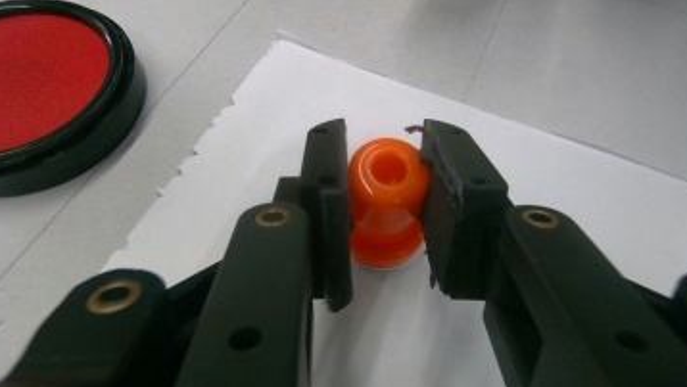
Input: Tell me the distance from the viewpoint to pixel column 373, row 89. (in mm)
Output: about 142 mm
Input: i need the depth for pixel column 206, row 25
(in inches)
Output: about 6.1 in
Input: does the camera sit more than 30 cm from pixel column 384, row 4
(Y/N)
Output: N
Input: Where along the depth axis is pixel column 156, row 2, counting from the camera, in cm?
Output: about 16.0 cm
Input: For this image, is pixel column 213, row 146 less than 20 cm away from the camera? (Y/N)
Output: Y
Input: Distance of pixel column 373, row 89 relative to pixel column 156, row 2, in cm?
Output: about 9.2 cm
